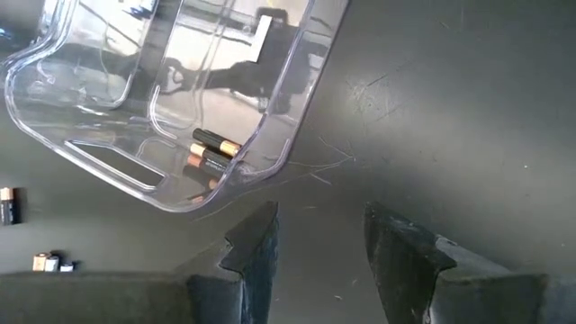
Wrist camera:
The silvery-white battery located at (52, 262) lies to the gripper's left.
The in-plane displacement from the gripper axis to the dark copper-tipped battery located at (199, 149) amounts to 9 cm to the left and 2 cm down.
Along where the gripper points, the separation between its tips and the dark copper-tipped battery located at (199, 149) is 14 cm.
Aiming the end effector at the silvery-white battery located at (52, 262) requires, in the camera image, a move down.
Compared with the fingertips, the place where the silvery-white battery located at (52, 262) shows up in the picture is lower.
